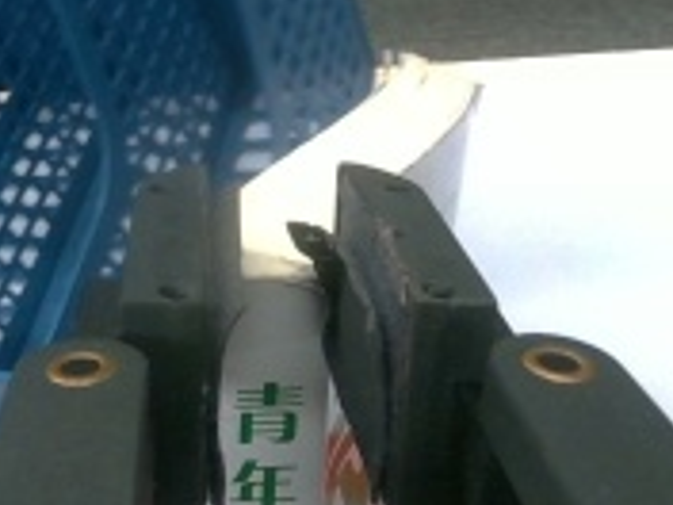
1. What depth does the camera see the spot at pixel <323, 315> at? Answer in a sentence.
From the viewpoint of this photo, the spot at pixel <323, 315> is 9.9 centimetres away.
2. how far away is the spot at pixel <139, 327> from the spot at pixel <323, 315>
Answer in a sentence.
The 3D distance between the spot at pixel <323, 315> and the spot at pixel <139, 327> comes to 2.9 centimetres.
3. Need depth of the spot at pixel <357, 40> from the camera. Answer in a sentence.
The distance from the camera to the spot at pixel <357, 40> is 45.7 centimetres.
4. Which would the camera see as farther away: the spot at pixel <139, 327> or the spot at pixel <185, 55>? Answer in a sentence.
When the spot at pixel <139, 327> and the spot at pixel <185, 55> are compared by camera distance, the farther is the spot at pixel <185, 55>.
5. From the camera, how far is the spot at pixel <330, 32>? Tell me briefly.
The depth of the spot at pixel <330, 32> is 41.3 centimetres.
